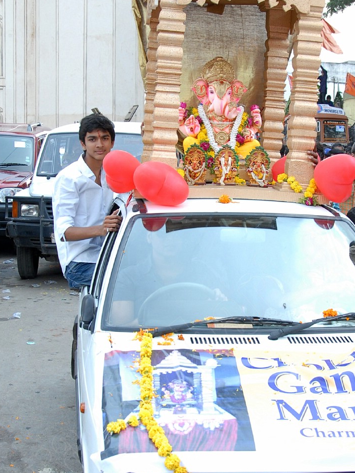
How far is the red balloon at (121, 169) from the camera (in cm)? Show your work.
Edges: (121, 150), (121, 193)
Physical size ~ 26.5 cm
Size in the image = 193 - 150 = 43 px
Focal length ~ 700 px
Distance from the camera = focal length * physical size / size in the image = 700 * 26.5 / 43 = 431.4 cm
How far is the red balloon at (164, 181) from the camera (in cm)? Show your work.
Edges: (134, 184), (187, 184)
Physical size ~ 29.3 cm
Size in the image = 187 - 134 = 53 px
Distance from the camera = focal length * physical size / size in the image = 700 * 29.3 / 53 = 387.0 cm
